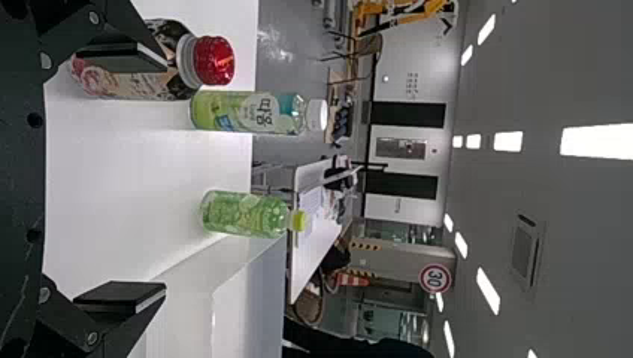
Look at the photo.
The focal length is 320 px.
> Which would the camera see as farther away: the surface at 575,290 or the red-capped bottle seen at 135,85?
The surface at 575,290.
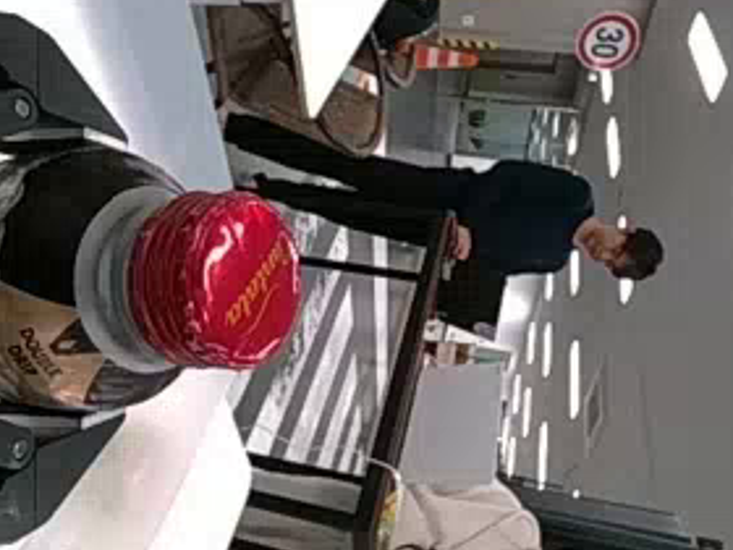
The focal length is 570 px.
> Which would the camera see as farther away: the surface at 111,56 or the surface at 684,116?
The surface at 684,116.
